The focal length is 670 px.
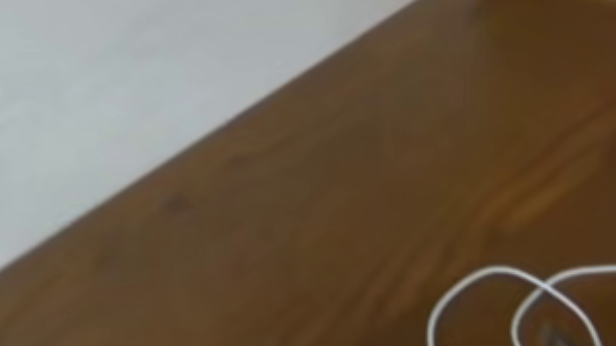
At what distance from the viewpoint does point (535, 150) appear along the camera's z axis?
0.58 meters

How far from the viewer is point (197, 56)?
712 mm

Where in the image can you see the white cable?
(514, 332)

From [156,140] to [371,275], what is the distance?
317 millimetres

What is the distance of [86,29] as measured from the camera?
63.8 cm

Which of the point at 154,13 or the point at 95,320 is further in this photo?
the point at 154,13

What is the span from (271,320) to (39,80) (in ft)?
1.09

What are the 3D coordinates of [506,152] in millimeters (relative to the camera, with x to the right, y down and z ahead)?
(165, -17, 587)

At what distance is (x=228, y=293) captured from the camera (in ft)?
1.84

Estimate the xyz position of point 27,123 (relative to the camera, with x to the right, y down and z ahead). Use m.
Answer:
(-0.284, -0.050, 0.644)

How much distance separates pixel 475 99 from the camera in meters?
0.65

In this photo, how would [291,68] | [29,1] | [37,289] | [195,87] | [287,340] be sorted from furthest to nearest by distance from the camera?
[291,68] > [195,87] > [37,289] > [29,1] > [287,340]

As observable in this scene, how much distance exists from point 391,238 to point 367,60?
10.97 inches

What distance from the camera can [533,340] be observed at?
17.62 inches

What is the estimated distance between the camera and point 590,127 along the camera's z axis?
57.7 cm

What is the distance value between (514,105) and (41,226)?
496 mm

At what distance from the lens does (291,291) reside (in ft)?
1.77

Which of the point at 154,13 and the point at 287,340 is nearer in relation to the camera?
the point at 287,340
